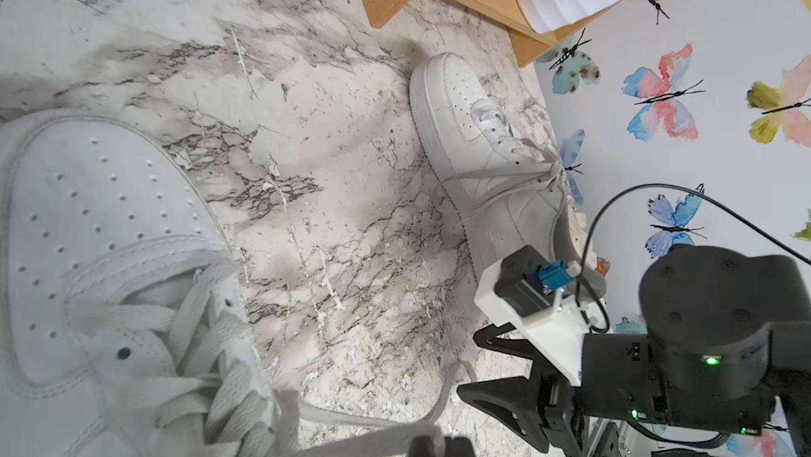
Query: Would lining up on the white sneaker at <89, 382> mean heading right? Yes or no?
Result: No
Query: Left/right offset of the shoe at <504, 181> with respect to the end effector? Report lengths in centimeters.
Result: 6.7 cm to the right
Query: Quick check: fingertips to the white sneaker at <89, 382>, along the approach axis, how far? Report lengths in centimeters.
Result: 3.0 cm
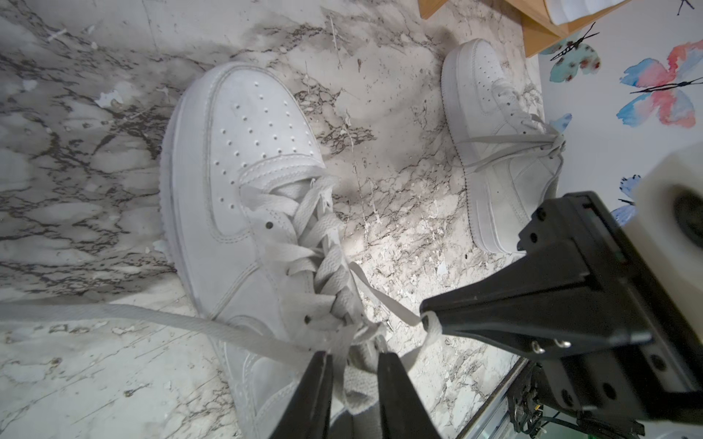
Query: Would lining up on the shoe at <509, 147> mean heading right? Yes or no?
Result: Yes
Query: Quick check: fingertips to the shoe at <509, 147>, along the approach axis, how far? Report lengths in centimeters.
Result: 24.9 cm
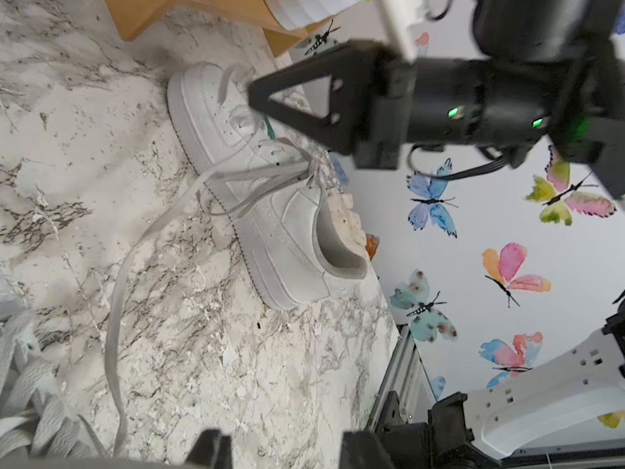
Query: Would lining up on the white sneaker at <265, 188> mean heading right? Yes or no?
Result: No
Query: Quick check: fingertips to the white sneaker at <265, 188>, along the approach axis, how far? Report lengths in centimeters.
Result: 33.4 cm
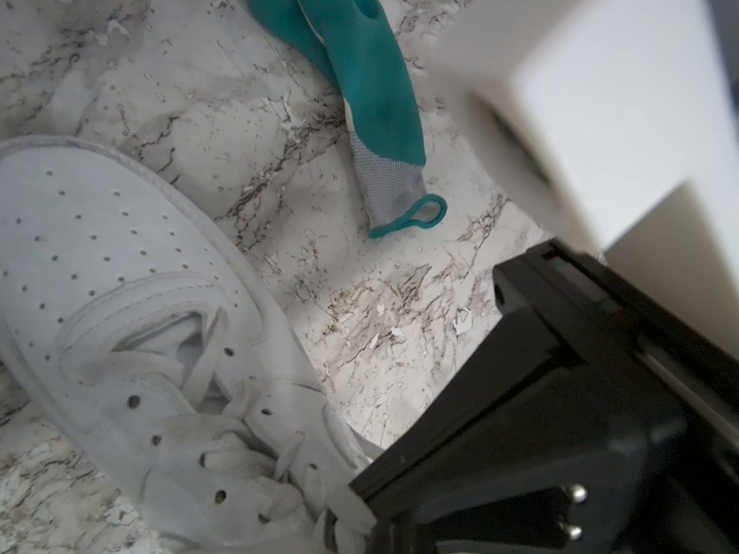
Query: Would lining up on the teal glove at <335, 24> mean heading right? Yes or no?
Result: No
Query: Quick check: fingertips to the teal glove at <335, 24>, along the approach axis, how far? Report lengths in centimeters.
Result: 20.7 cm
